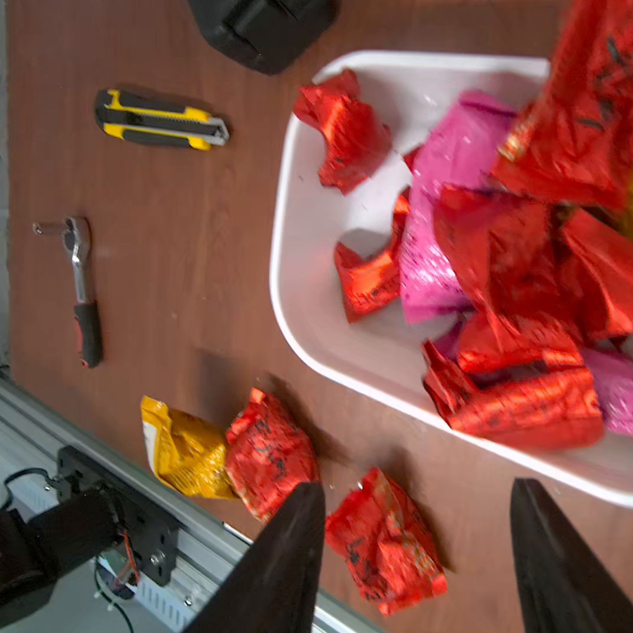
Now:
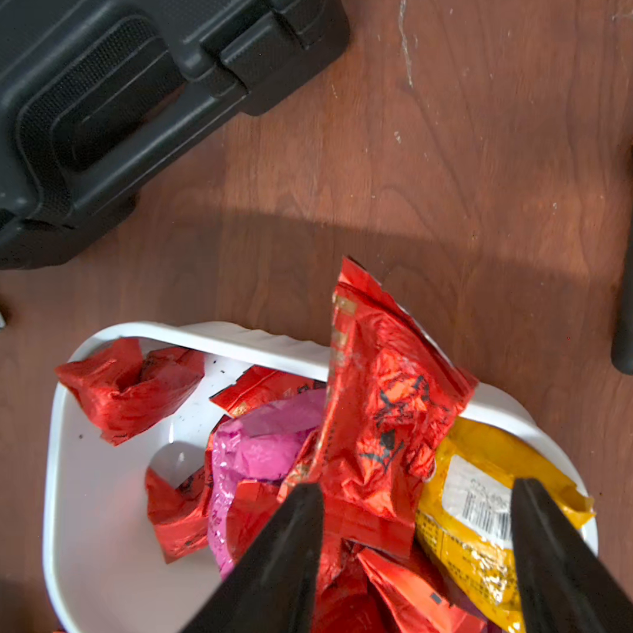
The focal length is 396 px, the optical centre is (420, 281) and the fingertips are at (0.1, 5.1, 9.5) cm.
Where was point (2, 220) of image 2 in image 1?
out of view
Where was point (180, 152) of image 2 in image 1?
out of view
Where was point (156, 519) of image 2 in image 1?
[348, 275]
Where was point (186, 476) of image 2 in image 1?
[371, 250]
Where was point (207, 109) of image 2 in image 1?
out of view
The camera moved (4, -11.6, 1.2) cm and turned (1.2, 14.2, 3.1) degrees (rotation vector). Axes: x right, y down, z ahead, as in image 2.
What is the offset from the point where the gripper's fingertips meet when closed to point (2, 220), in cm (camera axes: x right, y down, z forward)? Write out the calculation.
Same point in image 1: out of view, so can't triangulate
Depth ~ 18.9 cm
Right of the camera ~ -20.0 cm
Down from the camera ~ -2.7 cm
From the fingertips = (right, down, depth) - fingertips = (-20.0, -2.7, 18.9) - (0.1, 5.1, 9.5) = (-20.1, -7.8, 9.4) cm
If I closed now, would that point be between the fingertips? no
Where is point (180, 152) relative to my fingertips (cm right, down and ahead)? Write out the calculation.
Same point in image 1: out of view, so can't triangulate
Depth ~ 20.6 cm
Right of the camera ~ -12.5 cm
Down from the camera ~ -6.2 cm
From the fingertips = (right, down, depth) - fingertips = (-12.5, -6.2, 20.6) - (0.1, 5.1, 9.5) = (-12.6, -11.3, 11.1) cm
If I closed now, would that point be between the fingertips? no
